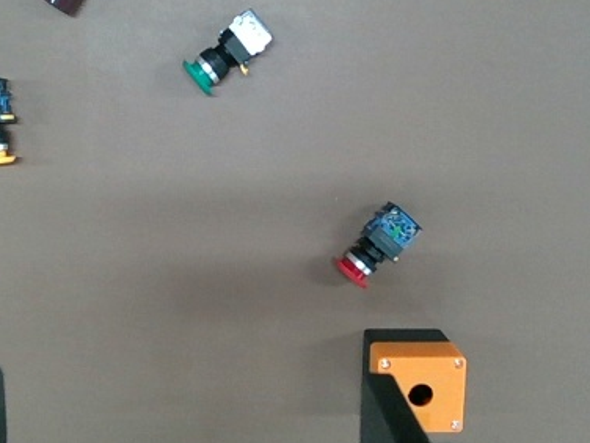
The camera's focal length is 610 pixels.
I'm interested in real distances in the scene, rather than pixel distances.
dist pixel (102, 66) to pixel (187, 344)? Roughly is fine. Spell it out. Twenty-eight centimetres.
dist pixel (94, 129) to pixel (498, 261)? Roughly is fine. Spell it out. Forty centimetres.
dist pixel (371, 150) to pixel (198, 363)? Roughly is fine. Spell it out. Twenty-seven centimetres.
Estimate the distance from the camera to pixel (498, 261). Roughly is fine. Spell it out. Sixty-one centimetres.
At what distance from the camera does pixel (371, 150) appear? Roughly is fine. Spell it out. Fifty-seven centimetres.
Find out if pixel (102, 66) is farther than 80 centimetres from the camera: No.
